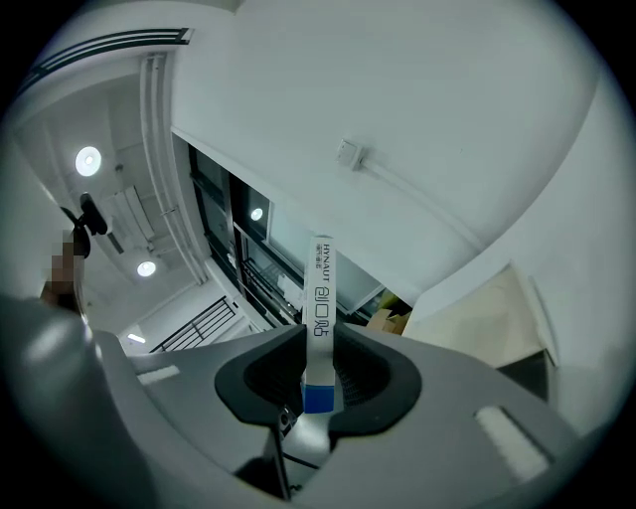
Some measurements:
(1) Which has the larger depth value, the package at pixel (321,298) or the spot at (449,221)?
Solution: The spot at (449,221).
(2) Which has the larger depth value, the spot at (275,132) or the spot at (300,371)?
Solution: The spot at (275,132).
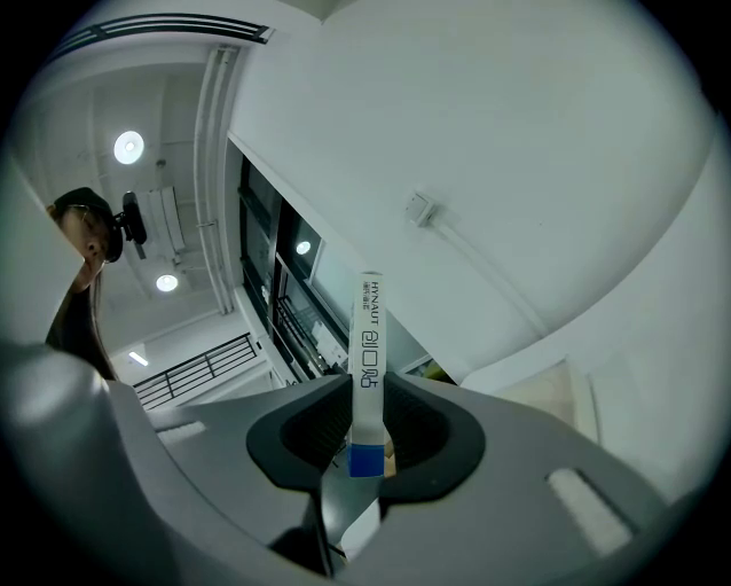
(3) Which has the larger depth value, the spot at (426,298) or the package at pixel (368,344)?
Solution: The spot at (426,298).
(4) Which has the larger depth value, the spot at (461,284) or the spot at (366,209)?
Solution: The spot at (366,209).
